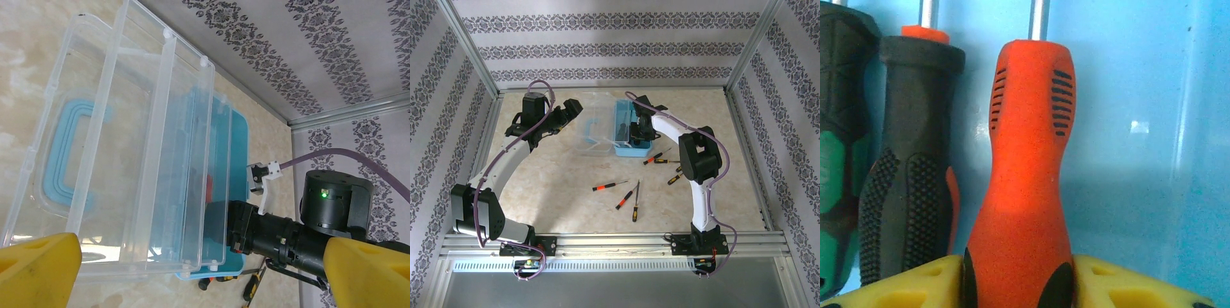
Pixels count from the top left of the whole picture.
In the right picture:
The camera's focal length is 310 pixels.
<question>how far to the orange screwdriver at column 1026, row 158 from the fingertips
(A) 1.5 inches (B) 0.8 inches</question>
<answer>(A)</answer>
